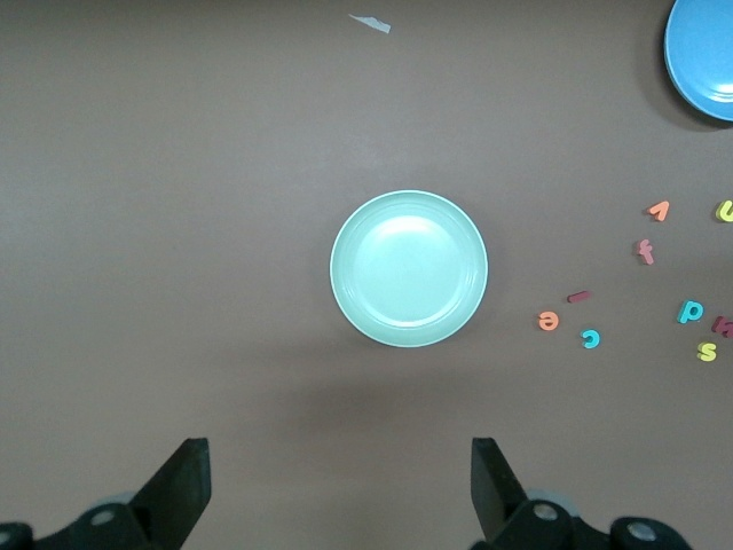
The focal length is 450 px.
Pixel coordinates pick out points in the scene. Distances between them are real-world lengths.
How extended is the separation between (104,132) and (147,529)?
59.4 centimetres

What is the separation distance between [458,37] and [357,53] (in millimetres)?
128

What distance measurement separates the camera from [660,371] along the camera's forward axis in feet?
1.94

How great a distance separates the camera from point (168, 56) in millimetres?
556

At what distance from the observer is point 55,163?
1.869ft

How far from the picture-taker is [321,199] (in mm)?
572

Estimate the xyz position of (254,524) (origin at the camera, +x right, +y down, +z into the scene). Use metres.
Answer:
(-0.161, 0.341, 0.616)

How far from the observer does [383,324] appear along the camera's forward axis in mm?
574

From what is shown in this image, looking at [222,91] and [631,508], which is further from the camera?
[631,508]

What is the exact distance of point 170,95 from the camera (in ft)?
1.84

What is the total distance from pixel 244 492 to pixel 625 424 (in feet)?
1.74

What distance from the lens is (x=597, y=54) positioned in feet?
1.82

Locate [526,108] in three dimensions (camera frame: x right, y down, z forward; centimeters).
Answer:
(19.8, -21.8, 56.0)

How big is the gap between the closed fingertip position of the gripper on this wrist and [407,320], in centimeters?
41.8

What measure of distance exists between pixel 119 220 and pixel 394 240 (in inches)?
14.16

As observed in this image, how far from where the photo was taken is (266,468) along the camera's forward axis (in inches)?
23.92

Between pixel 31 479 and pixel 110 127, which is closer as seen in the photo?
pixel 110 127

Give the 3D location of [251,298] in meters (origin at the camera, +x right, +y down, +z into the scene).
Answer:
(-0.156, 0.024, 0.585)

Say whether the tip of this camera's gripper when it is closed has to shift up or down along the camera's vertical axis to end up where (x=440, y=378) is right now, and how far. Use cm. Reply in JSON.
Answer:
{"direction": "down", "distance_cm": 7.0}

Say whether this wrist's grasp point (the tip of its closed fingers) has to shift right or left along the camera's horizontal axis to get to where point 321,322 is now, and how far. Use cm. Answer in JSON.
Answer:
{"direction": "left", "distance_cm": 5.4}

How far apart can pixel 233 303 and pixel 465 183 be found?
341 mm

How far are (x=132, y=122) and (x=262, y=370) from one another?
363 millimetres

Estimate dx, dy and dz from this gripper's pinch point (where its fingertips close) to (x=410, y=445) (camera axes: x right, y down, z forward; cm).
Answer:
(6.6, 16.2, 43.9)

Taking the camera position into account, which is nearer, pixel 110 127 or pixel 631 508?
pixel 110 127

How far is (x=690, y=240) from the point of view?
57.4 cm
